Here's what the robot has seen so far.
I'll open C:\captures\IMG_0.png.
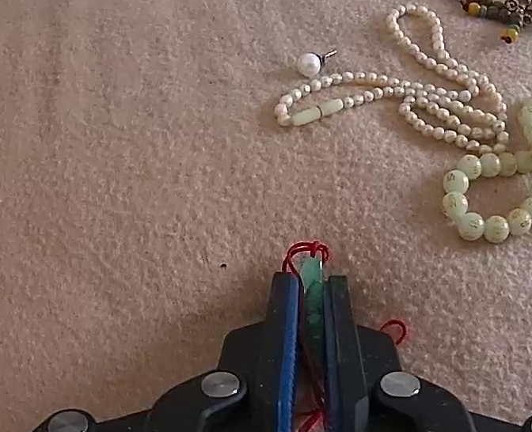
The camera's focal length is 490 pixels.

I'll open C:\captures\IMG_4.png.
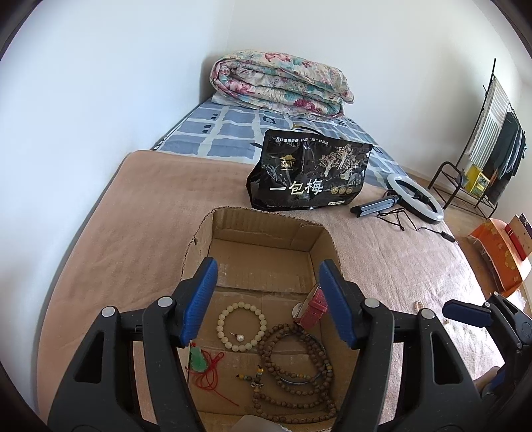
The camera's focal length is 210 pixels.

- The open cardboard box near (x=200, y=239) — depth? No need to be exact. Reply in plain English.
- About 24 centimetres from the camera.
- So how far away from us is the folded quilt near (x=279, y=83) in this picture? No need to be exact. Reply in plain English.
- Estimated at 87 centimetres.
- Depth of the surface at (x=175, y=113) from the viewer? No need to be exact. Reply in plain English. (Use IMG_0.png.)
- It's about 16 centimetres away.
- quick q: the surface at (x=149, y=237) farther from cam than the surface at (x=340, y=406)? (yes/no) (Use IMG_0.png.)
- Yes.
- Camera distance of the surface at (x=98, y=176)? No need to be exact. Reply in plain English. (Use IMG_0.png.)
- The surface at (x=98, y=176) sits about 15 centimetres away.
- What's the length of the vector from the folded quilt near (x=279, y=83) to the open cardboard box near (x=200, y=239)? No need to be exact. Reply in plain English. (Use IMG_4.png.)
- approx 92 centimetres
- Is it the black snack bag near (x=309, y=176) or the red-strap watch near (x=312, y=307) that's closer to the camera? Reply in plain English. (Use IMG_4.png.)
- That would be the red-strap watch.
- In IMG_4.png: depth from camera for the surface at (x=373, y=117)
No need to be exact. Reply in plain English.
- Roughly 143 centimetres from the viewpoint.
